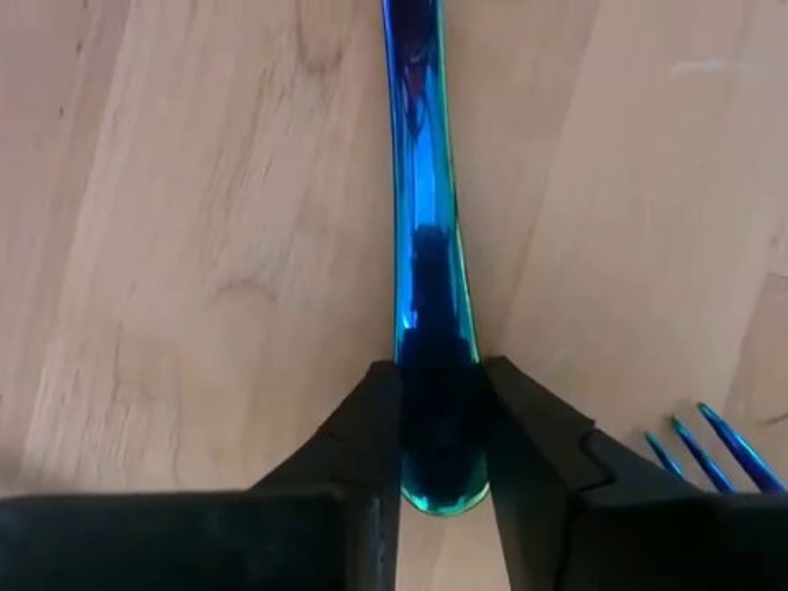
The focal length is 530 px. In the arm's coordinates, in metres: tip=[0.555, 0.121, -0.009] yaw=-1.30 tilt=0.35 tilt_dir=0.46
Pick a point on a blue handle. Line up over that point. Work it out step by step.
Blue handle: at (426, 247)
Spot straight below the gripper: (446, 393)
Gap right in the picture: about -0.005 m
Gap up in the picture: about 0.028 m
Picture right, in the arm's axes = (cos(yaw), sin(yaw)) = (cos(-1.30), sin(-1.30)) = (0.267, -0.964)
Picture up, in the arm's axes = (-sin(yaw), cos(yaw)) = (0.964, 0.267)
Move = gap right * picture right + gap up * picture up = -0.005 * (0.267, -0.964) + 0.028 * (0.964, 0.267) = (0.026, 0.012) m
Goal = tip + move = (0.555, 0.121) + (0.026, 0.012) = (0.581, 0.133) m
Length of the move = sqrt(0.026^2 + 0.012^2) = 0.029 m
Lined up before moving (within 0.02 m)? 0.029 >= 0.02, so no
